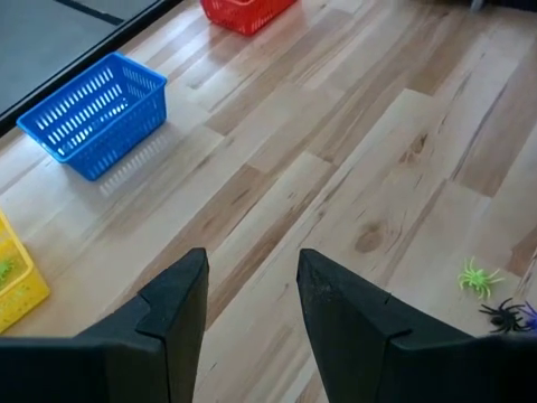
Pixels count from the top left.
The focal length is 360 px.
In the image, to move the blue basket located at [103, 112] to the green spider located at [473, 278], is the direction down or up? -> down
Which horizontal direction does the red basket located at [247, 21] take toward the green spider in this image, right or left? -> right
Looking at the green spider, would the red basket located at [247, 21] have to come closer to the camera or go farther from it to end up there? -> closer
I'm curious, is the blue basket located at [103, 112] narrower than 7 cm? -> no
